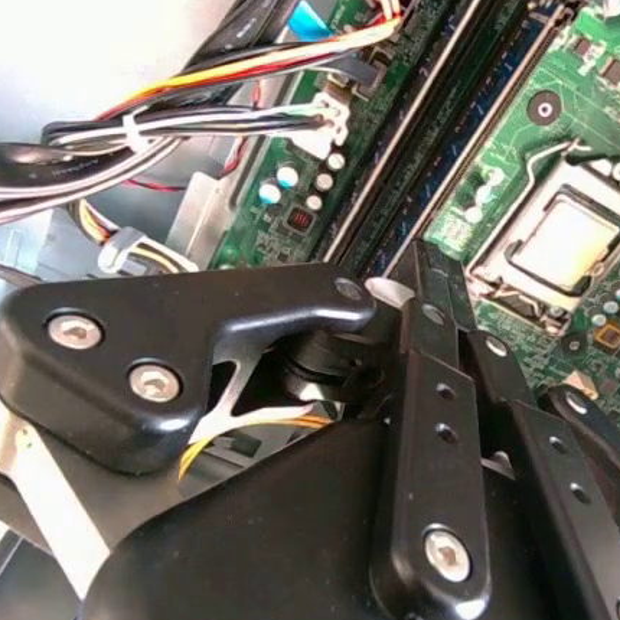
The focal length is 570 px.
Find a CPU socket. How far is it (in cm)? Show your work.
Location: (570, 225)
Endpoints: (503, 308), (612, 176)
Span in pixels = √((612 - 503)² + (308 - 176)²) = 171 px
Real span ≈ 6.8 cm
Distance = focal length · real span / span in pixels = 570 · 6.8 / 171 = 22.7 cm
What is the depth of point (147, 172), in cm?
23.1
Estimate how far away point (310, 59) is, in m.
0.15
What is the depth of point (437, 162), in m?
0.20
